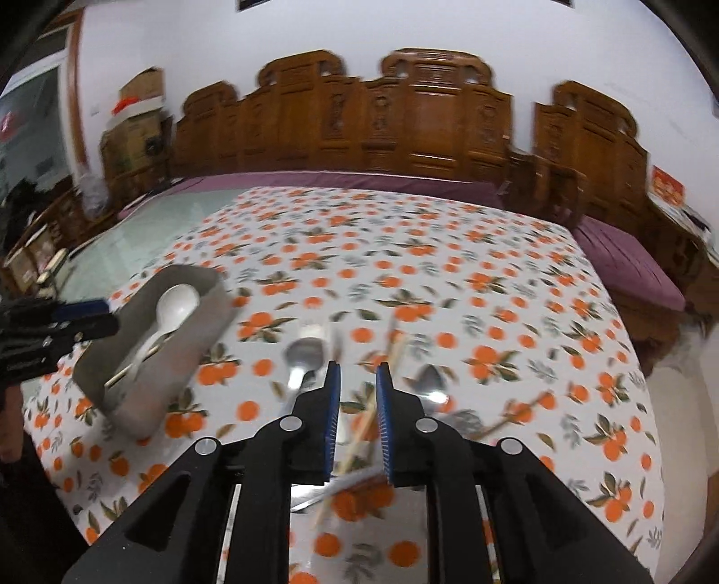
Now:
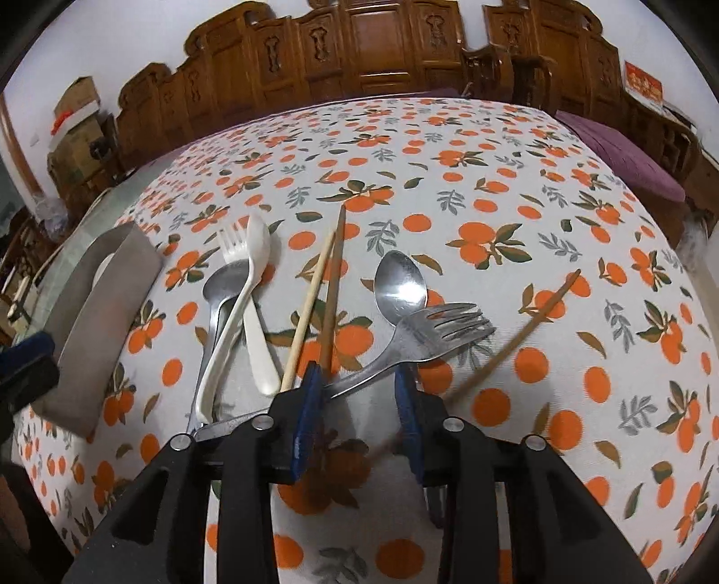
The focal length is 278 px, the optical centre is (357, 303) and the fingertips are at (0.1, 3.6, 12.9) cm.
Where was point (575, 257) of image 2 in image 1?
[551, 380]
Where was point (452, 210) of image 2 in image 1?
[471, 334]
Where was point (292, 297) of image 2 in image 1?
[353, 378]
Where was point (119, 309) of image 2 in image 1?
[194, 344]
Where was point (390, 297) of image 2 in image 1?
[424, 397]
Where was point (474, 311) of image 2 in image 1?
[471, 411]
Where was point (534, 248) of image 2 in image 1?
[522, 371]
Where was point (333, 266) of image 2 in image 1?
[384, 362]
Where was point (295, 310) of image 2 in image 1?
[356, 389]
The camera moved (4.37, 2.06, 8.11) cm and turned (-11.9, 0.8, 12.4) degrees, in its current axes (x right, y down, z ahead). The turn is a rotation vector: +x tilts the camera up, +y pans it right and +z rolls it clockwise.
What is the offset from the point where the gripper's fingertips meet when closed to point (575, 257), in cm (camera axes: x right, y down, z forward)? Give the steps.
Match in image 1: (551, 380)
Lens distortion: too large to triangulate
Depth: about 15.4 cm
Right of the camera: about 15.9 cm
Down from the camera: about -3.3 cm
From the fingertips = (right, down, depth) - fingertips = (15.9, -3.3, 15.4) - (0.1, 3.6, 12.9) = (15.8, -6.9, 2.5) cm
Between the fingers? no
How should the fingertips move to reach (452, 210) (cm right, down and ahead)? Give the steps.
Match in image 1: (471, 334)
Lens distortion: too large to triangulate
Depth: about 19.9 cm
Right of the camera: about 7.4 cm
Down from the camera: about -7.2 cm
From the fingertips = (right, down, depth) - fingertips = (7.4, -7.2, 19.9) - (0.1, 3.6, 12.9) = (7.3, -10.8, 7.0) cm
Between the fingers? no
